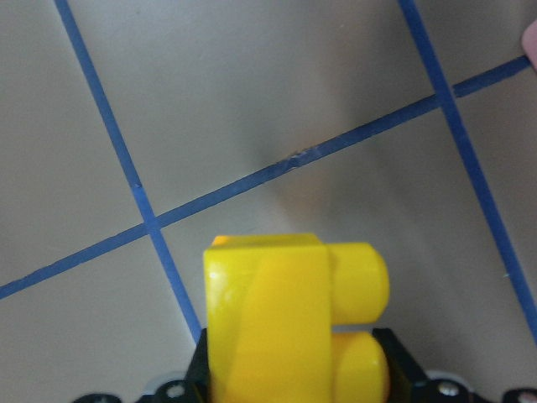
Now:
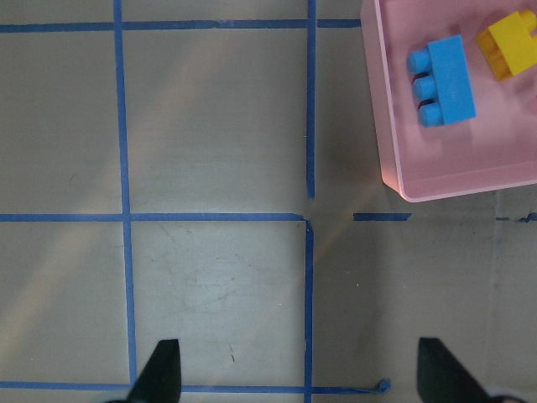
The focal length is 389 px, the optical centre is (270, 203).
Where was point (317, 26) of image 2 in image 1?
[456, 97]
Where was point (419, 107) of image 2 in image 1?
out of view
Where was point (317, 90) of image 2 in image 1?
[497, 194]
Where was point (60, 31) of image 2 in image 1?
[77, 264]
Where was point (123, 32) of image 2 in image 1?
[163, 229]
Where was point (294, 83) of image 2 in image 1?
[455, 199]
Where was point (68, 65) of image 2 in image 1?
[105, 307]
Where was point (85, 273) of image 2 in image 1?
out of view
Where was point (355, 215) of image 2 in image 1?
out of view
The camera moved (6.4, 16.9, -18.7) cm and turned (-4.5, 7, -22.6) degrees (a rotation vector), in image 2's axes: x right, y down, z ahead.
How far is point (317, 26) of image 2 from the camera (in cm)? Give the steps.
Match in image 1: (456, 97)
Lens distortion: small
Corrected for the turn = (456, 97) rotated by (4.5, -7, 22.6) degrees = (435, 139)
Parallax in x = 435 - 317 = 118 px
Pixels from centre = 435 - 270 = 165 px
Depth = (focal length * move right - pixels from centre * move ahead) / parallax = (389 * 6.4 - 165 * (-18.7)) / 118 = (2489.6 - (-3085.5)) / 118 = 5575.1 / 118 = 47.2 cm
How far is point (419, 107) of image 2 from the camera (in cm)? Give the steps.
Match in image 1: out of view, so can't triangulate
Depth by eye: about 46.8 cm
